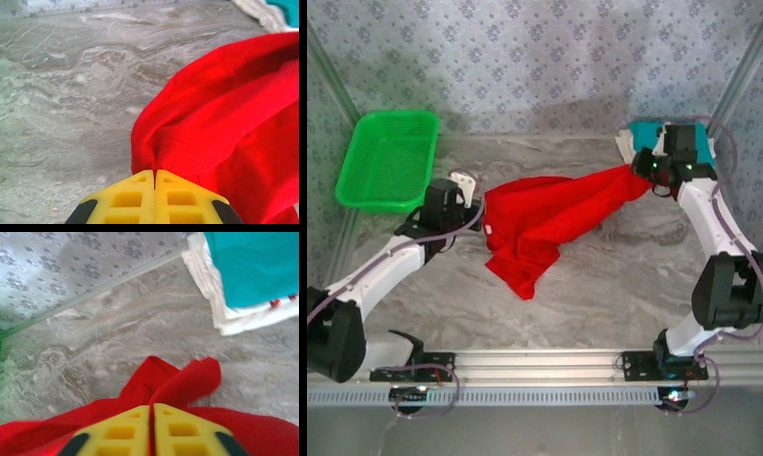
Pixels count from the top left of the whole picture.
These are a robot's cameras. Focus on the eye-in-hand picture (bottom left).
Work out how much the end effector should move sideways and vertically to point at the folded teal t-shirt at [257, 265]. Give it in cm. Roughly is fine. Reply in plain English.
15 centimeters to the right and 6 centimeters up.
Should the end effector go left or right so it's aligned with the whitish t-shirt at [210, 283]? Reply in plain English.
Right, I think.
Tell me the up/down offset of the whitish t-shirt at [210, 283] relative to the end effector's line of sight in the wrist image. Give it in cm. Roughly is fine. Reply in plain English.
Around 3 centimeters up, I think.
